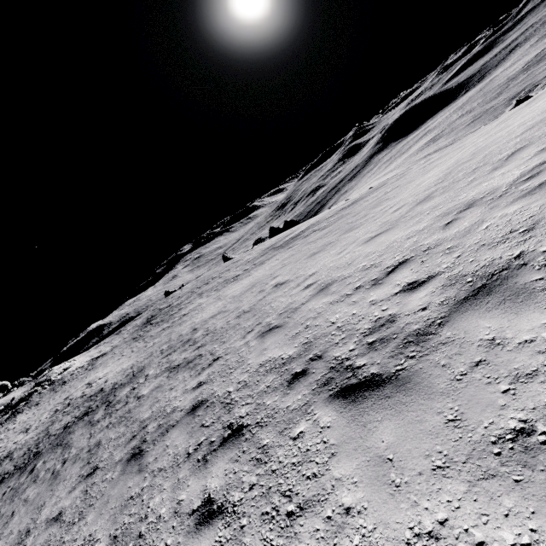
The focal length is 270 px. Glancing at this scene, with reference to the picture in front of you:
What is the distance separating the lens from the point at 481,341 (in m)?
2.52

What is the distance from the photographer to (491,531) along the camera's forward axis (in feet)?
4.88

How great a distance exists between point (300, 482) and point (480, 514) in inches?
61.8

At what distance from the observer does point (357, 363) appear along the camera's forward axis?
359cm

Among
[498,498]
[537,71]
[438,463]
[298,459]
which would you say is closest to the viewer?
[498,498]

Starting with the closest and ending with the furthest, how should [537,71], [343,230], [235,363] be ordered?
1. [235,363]
2. [343,230]
3. [537,71]

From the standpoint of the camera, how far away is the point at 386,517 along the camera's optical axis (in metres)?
1.89

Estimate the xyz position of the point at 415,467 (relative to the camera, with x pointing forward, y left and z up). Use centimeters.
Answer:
(203, -106, -145)

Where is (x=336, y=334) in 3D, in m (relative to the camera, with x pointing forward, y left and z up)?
(4.55, -1.06, -1.03)

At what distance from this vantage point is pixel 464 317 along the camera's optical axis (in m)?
2.91

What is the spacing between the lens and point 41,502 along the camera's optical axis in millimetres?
7902

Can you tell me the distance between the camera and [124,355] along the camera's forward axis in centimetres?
2622

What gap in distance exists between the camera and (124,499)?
16.1 ft

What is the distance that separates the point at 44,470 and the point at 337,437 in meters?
13.8

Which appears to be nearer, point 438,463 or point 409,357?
point 438,463

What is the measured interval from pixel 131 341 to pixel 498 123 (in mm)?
35855

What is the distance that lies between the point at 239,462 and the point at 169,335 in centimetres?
1721

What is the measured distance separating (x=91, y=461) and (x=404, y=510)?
31.6ft

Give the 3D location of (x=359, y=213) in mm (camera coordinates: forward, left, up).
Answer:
(14016, -4446, 3044)

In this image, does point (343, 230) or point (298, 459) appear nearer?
point (298, 459)

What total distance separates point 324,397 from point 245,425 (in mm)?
1506

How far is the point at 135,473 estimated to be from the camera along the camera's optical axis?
18.0 ft

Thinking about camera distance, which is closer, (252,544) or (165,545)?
(252,544)
